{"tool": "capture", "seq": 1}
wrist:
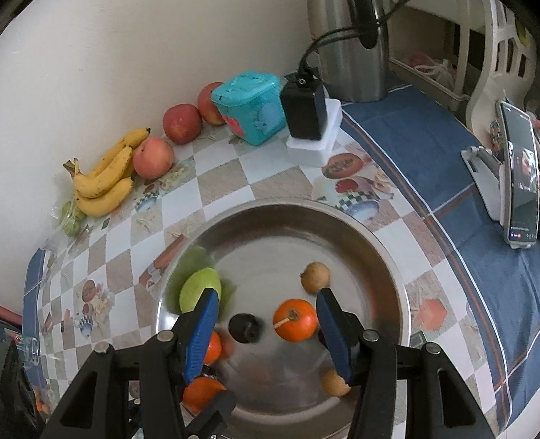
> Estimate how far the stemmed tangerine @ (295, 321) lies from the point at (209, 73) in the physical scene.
About 44.9 centimetres, straight-line.
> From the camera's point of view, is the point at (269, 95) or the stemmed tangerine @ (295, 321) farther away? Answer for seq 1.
The point at (269, 95) is more distant.
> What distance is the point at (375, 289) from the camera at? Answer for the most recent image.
The depth is 16.9 centimetres.
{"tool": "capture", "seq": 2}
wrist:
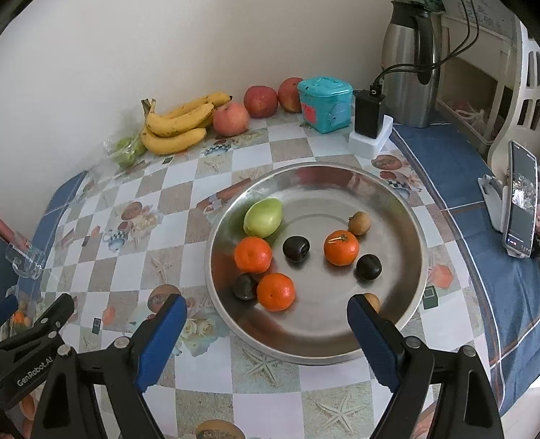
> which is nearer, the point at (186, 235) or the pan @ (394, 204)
Should be the pan @ (394, 204).
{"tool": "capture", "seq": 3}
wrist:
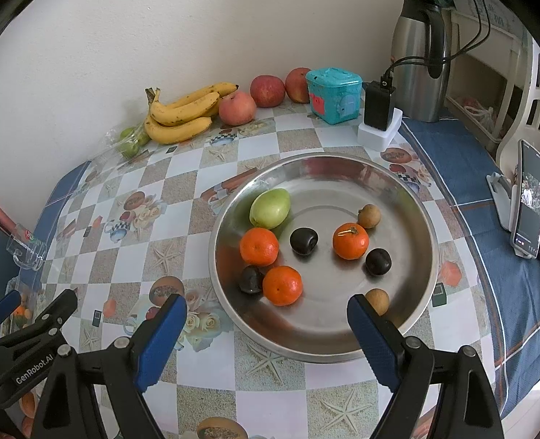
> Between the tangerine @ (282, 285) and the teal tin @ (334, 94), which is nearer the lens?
It's the tangerine.
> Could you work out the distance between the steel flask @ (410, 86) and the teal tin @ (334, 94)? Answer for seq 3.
It comes to 18.4 centimetres.
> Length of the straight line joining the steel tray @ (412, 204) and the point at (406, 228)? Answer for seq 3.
The distance is about 2.8 centimetres.
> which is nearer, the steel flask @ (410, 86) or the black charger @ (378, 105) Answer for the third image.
It's the black charger.
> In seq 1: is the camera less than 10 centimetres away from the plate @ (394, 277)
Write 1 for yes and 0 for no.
0
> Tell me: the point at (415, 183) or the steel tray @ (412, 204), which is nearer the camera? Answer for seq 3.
That would be the steel tray @ (412, 204).
